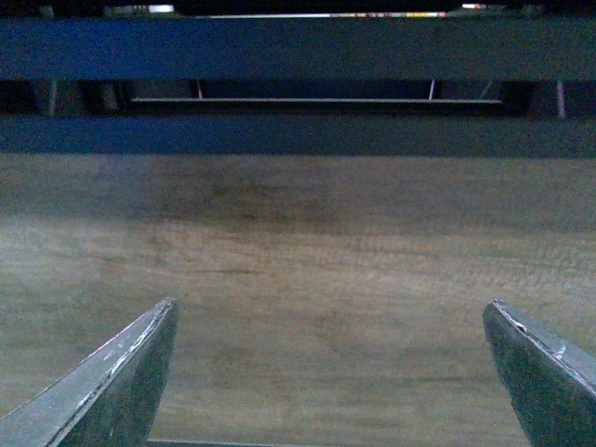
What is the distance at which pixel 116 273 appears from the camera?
0.977 ft

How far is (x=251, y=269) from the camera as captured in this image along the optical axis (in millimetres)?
290

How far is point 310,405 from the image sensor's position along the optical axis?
36.4 cm

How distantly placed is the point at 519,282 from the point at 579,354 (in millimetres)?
237

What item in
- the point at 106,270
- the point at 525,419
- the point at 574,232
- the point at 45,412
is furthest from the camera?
the point at 106,270

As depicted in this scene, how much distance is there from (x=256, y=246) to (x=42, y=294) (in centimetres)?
19.0

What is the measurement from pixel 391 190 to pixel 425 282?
8.4cm

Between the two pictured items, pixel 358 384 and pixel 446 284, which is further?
pixel 358 384

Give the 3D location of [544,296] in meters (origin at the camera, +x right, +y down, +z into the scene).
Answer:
(0.192, 0.057, 0.290)

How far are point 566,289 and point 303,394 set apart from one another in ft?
0.793

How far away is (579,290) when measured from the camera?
28.5cm

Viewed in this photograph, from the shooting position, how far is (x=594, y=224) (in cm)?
25.7

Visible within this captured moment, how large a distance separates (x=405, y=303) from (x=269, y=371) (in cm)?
14.1

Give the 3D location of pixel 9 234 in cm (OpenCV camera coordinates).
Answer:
(-22.0, 0.8, 28.3)

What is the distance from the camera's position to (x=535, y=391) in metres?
0.081

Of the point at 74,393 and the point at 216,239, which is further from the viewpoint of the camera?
the point at 216,239

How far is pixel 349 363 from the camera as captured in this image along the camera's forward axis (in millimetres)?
333

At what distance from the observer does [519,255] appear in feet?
0.896

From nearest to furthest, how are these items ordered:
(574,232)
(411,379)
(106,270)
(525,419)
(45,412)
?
(45,412) < (525,419) < (574,232) < (106,270) < (411,379)

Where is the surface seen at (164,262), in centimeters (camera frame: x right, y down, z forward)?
(-10.4, 3.0, 29.1)

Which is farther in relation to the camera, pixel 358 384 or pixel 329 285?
pixel 358 384

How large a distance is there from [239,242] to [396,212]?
0.380 feet

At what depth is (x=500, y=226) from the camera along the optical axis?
0.263 metres
